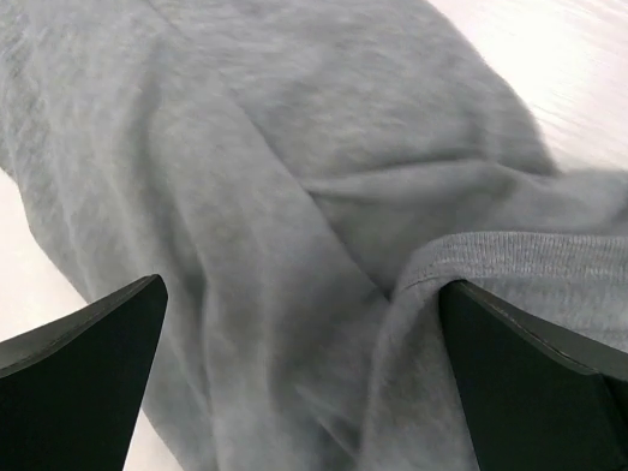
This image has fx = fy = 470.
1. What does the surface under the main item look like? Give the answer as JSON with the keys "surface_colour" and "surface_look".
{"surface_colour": "off-white", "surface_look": "pale and plain"}
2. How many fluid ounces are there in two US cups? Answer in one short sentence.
Two US cups hold 16 US fluid ounces.
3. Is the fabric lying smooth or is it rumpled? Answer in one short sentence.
The fabric is rumpled, with several folds and creases.
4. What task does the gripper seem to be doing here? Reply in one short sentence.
It seems to be handling a piece of clothing or cloth, perhaps to fold or straighten it.
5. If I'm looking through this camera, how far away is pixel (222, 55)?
17.8cm
